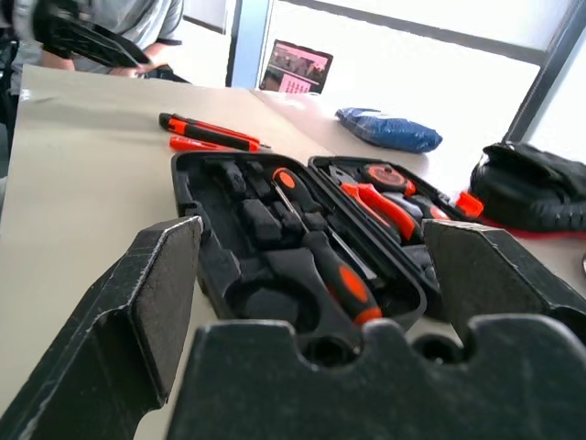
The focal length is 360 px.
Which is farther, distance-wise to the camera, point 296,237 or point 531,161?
point 531,161

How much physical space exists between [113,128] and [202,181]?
0.172m

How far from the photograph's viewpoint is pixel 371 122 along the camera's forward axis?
609 mm

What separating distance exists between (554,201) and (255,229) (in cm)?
37.2

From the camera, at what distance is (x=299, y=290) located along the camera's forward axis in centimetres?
22.8

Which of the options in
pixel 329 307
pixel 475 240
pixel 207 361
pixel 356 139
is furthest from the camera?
pixel 356 139

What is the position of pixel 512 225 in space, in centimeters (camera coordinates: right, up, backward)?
(27.4, -0.9, -43.8)

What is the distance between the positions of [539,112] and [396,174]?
0.612 meters

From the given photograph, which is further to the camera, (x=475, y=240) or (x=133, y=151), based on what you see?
(x=133, y=151)

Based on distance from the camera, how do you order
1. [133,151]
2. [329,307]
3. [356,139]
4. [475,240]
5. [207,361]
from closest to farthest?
[207,361] → [475,240] → [329,307] → [133,151] → [356,139]

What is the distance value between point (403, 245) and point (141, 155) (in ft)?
0.953

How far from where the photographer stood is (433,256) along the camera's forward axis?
98mm

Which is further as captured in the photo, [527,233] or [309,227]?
[527,233]

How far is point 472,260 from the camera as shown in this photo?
7.8 centimetres

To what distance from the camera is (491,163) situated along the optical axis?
0.484 meters

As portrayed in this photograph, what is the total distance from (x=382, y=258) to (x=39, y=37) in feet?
1.460

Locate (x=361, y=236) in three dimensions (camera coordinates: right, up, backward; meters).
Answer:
(0.060, -0.016, -0.296)

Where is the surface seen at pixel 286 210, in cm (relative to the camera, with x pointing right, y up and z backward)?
(-0.2, 0.7, -31.4)

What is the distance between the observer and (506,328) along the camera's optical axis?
0.169 ft

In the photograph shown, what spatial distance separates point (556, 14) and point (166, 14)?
1.161m

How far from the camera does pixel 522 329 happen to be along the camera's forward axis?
51 mm

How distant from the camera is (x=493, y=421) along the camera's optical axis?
0.136 feet

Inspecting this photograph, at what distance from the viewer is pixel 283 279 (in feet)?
0.765
